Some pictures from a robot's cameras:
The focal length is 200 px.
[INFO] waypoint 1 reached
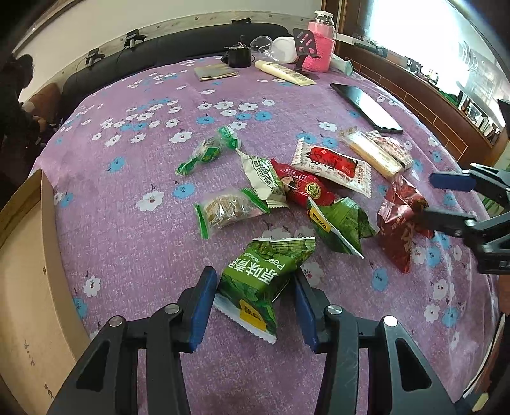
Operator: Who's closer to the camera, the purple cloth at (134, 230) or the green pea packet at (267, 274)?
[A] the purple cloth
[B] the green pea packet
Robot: B
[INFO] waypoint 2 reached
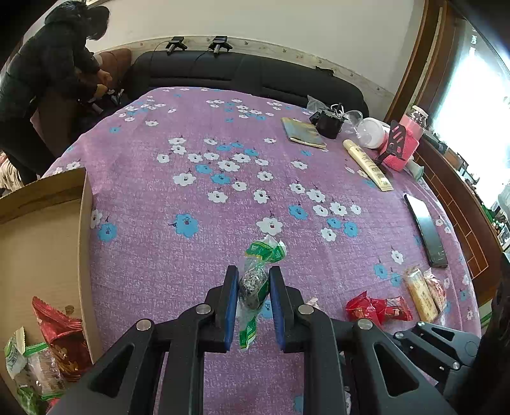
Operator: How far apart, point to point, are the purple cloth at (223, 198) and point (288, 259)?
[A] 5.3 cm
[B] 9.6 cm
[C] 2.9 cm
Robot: B
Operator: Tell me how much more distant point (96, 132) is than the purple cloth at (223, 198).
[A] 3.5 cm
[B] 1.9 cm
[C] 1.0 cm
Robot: A
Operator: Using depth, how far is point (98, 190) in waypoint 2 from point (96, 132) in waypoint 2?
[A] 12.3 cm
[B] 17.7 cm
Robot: B
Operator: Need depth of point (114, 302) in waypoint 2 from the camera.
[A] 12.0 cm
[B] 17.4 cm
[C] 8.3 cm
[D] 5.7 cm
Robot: A
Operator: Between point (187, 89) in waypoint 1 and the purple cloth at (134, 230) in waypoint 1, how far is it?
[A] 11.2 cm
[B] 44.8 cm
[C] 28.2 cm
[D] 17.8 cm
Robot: C
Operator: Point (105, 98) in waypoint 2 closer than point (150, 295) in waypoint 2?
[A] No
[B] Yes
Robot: A
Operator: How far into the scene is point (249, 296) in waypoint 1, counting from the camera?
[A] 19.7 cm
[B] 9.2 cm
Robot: B
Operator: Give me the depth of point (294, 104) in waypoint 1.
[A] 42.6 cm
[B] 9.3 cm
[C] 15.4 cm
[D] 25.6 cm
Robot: D
